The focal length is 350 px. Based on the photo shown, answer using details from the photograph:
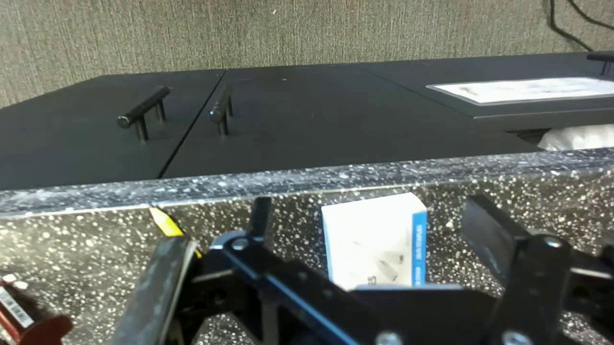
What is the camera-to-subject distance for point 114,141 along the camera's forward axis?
35.4 cm

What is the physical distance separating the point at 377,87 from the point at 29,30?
0.891m

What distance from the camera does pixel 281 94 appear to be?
0.563 m

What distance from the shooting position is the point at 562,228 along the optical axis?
250 millimetres

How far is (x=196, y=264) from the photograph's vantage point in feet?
0.358

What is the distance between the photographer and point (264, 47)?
0.961 m

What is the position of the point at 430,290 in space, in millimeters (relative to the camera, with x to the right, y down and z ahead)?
(34, 32, 96)

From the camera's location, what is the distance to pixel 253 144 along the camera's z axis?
0.333 metres

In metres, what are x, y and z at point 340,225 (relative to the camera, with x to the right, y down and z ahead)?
(0.021, 0.031, 0.212)

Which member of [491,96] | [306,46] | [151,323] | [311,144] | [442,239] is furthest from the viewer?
[306,46]

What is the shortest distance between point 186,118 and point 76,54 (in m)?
0.701

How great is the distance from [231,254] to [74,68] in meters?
1.052

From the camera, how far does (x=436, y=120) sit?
0.395 m

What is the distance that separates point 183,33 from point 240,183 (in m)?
0.841

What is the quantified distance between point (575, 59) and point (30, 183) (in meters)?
1.063

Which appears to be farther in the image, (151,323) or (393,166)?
(393,166)

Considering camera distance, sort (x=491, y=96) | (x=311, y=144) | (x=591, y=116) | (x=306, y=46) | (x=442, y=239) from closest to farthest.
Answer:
1. (x=442, y=239)
2. (x=311, y=144)
3. (x=591, y=116)
4. (x=491, y=96)
5. (x=306, y=46)

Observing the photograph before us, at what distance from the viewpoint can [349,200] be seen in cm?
22.1

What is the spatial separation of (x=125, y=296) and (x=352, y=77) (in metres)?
0.598

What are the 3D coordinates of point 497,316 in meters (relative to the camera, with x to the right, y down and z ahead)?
(0.041, 0.031, 0.076)

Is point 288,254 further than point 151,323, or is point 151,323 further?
point 288,254

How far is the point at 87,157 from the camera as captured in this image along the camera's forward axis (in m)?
0.310

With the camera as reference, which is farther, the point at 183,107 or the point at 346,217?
the point at 183,107
